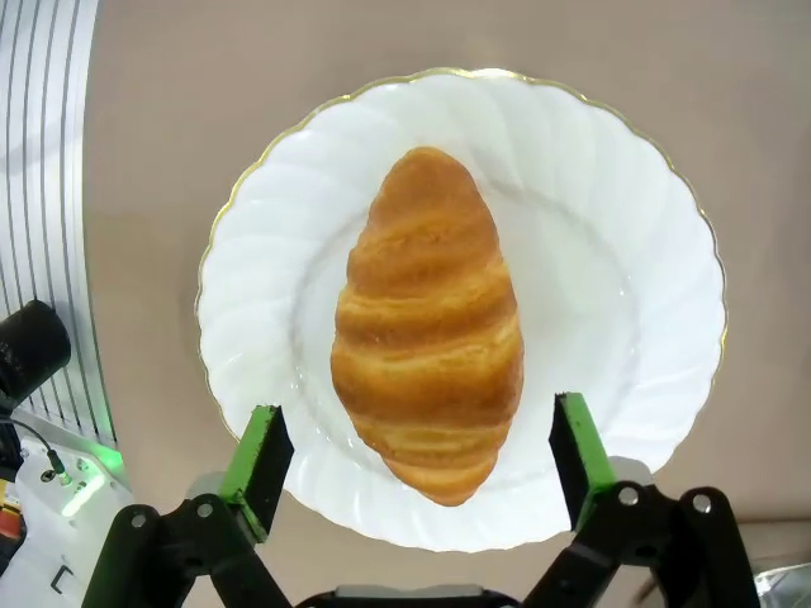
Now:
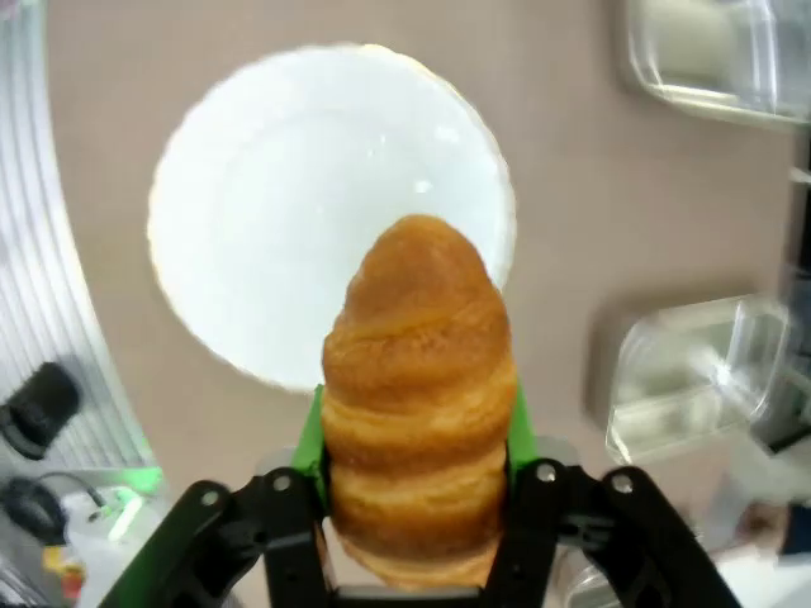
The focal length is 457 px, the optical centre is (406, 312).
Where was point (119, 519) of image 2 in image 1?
[77, 496]
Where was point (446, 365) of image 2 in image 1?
moved
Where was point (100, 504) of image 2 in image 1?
[57, 470]
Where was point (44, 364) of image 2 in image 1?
[37, 302]
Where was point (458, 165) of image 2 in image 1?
[677, 351]
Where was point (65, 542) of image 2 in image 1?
[13, 481]
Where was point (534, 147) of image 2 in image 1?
[754, 348]
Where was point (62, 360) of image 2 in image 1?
[57, 307]
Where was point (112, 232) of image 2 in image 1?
[141, 237]
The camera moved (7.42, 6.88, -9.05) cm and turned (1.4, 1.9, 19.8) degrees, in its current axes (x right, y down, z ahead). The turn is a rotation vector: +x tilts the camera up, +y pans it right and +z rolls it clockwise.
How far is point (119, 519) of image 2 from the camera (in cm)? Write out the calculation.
Same point in image 1: (77, 496)
Lens distortion: too large to triangulate
Estimated depth: about 47.8 cm
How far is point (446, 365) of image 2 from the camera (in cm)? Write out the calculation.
Same point in image 1: it moved, so can't triangulate
Estimated depth: about 9.8 cm
